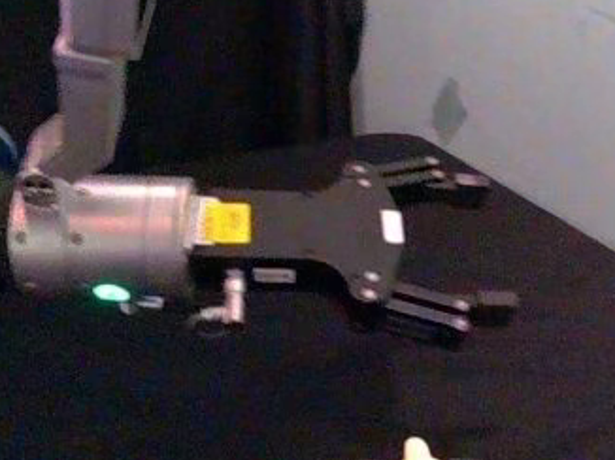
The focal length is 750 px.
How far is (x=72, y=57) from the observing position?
259 millimetres

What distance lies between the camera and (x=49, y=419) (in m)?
0.433

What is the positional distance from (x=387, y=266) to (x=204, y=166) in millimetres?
493

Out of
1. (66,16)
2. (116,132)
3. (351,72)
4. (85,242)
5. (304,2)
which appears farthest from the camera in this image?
(351,72)

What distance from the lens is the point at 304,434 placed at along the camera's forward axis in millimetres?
415

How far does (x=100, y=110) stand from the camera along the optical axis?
11.08 inches

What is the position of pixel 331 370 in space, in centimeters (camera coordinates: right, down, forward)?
(1.6, 8.9, 46.7)

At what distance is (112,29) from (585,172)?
1.572 ft

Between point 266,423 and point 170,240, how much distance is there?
0.480 feet

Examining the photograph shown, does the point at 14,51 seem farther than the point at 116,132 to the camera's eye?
Yes

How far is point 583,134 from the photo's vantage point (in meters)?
0.612

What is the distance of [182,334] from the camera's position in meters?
0.509

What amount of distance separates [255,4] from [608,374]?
667 mm

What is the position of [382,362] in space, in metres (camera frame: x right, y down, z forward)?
(0.048, 0.085, 0.473)

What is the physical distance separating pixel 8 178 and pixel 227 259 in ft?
0.339

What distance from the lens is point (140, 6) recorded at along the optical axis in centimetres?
24.5

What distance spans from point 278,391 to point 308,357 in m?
0.037

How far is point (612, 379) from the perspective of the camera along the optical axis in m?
0.443

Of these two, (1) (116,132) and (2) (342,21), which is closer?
(1) (116,132)

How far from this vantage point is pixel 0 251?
1.096 ft

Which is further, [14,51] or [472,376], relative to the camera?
[14,51]

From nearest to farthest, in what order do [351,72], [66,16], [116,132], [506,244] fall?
1. [66,16]
2. [116,132]
3. [506,244]
4. [351,72]

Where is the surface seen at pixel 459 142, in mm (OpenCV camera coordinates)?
(165, -94, 793)
